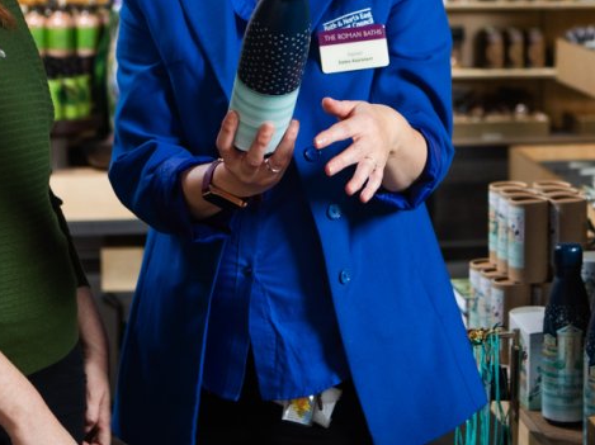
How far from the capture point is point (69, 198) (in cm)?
503

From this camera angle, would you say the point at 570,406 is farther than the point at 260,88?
Yes

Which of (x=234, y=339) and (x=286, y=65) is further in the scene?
(x=234, y=339)

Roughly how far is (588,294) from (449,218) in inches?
179

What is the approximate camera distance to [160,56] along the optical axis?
1.79 meters

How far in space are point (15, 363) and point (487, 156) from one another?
5647 millimetres

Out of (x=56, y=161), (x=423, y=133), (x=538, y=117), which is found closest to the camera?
(x=423, y=133)

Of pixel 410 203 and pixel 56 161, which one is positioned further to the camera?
pixel 56 161

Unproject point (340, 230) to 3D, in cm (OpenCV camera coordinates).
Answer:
(5, 1, 171)

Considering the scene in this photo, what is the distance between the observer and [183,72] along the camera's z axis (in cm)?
176

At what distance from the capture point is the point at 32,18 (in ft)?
21.9

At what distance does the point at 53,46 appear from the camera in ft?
17.3

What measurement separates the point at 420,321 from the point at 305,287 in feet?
0.55

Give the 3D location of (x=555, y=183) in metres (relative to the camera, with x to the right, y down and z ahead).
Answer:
(0.63, -0.09, 3.32)

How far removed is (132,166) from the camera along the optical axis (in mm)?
1750

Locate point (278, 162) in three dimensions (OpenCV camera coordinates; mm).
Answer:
(-20, -64, 1473)

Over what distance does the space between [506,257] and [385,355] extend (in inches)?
52.1

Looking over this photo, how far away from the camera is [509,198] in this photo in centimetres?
305

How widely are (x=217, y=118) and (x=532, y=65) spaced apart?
244 inches

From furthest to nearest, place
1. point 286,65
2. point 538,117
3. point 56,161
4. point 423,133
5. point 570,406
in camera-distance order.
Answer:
point 538,117, point 56,161, point 570,406, point 423,133, point 286,65

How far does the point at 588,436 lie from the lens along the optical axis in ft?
7.35

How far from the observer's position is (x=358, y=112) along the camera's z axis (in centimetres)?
151

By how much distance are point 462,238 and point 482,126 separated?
90 centimetres
